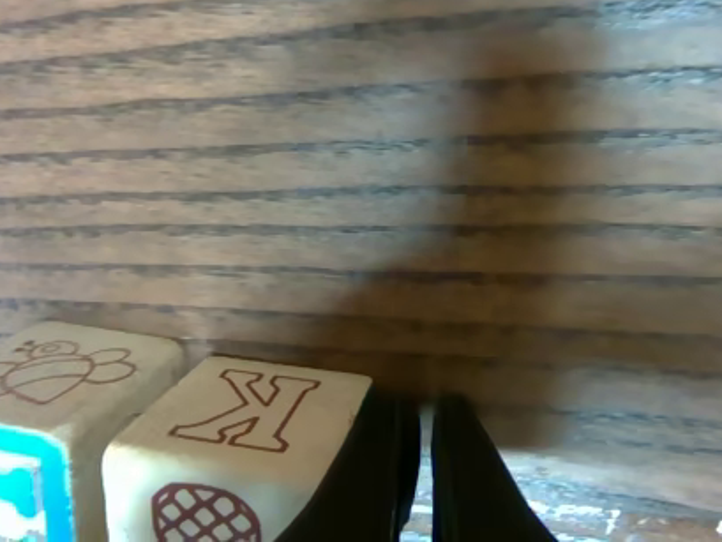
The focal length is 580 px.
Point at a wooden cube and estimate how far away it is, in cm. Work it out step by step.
Pixel: (218, 463)
Endpoints: (108, 449), (338, 449)
Size in pixels = 338 − 108 = 230 px
Real size ≈ 3.0 cm
Depth = focal length × real size ÷ size in pixels = 580 × 3.0 ÷ 230 = 7.6 cm
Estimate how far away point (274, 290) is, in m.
0.098
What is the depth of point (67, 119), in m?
0.097
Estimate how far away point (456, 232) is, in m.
0.090
